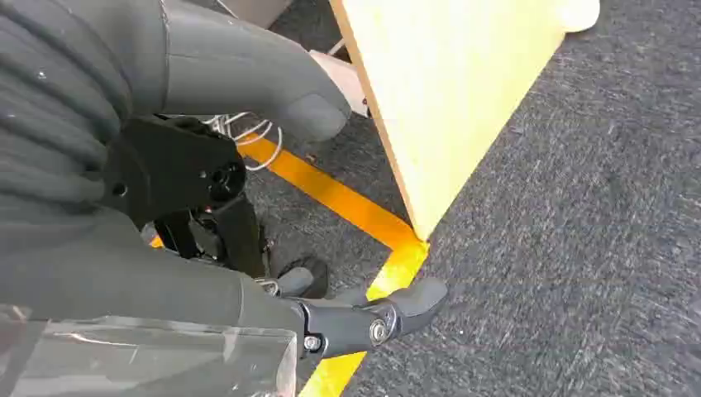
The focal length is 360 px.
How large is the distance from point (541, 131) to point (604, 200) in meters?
0.186

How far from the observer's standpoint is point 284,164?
34.50 inches

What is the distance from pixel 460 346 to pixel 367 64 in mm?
507

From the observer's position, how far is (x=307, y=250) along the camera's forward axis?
2.490 feet

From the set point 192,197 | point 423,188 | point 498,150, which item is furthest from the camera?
point 498,150

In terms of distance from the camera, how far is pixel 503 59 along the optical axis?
0.571 meters

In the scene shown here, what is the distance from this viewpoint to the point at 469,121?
22.96 inches

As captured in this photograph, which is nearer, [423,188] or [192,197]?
[192,197]

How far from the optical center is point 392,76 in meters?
0.340

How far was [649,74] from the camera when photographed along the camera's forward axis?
0.769 metres

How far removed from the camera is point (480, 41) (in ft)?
1.534

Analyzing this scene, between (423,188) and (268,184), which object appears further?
(268,184)

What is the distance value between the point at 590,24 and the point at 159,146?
956 mm

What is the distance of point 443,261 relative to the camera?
67.7cm

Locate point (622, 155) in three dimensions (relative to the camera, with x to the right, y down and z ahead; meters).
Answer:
(0.532, -0.088, 0.693)

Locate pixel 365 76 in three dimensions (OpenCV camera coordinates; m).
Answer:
(0.013, -0.109, 0.315)

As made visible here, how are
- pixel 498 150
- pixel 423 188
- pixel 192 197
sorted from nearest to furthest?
1. pixel 192 197
2. pixel 423 188
3. pixel 498 150

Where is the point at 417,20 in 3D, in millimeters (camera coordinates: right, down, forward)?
(62, -168, 331)

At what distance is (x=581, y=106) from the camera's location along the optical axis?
761mm

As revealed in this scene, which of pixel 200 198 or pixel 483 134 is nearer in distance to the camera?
pixel 200 198

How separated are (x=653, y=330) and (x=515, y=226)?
0.840 feet

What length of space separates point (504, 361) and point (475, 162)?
36.9cm

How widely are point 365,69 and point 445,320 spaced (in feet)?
1.592
